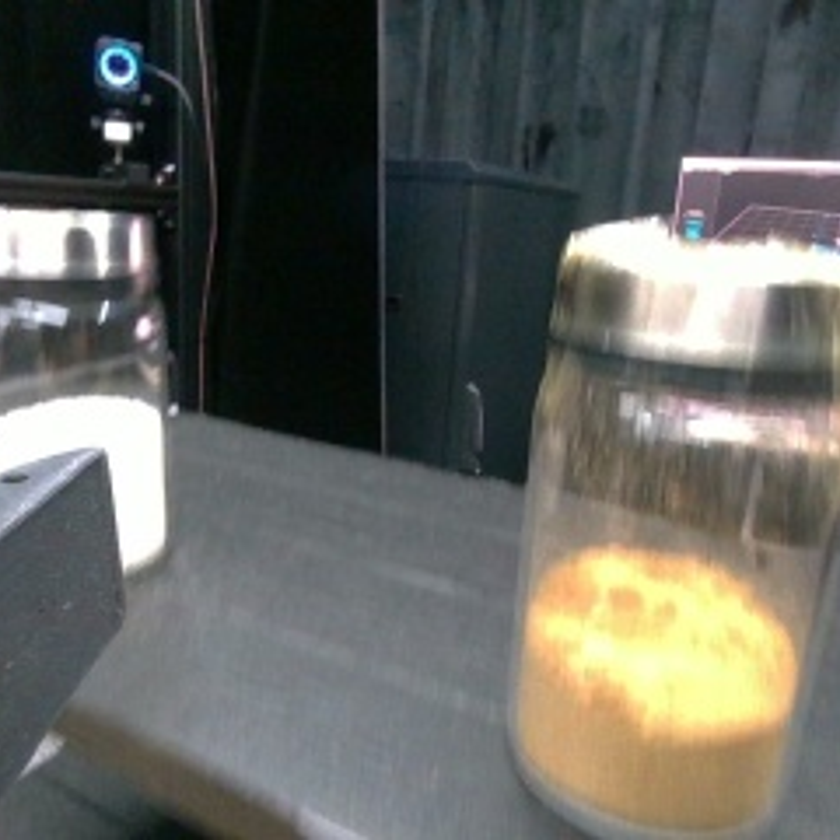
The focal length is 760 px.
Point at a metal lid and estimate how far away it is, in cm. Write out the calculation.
Pixel: (1, 243)
Opposite edges: (44, 277), (47, 211)
Span in pixels = √((47 − 44)² + (277 − 211)²) = 66 px
Real span ≈ 1.8 cm
Depth = focal length × real span / span in pixels = 760 × 1.8 / 66 = 20.7 cm
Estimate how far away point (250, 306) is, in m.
1.42
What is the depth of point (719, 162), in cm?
185.5
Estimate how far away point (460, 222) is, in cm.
176.2
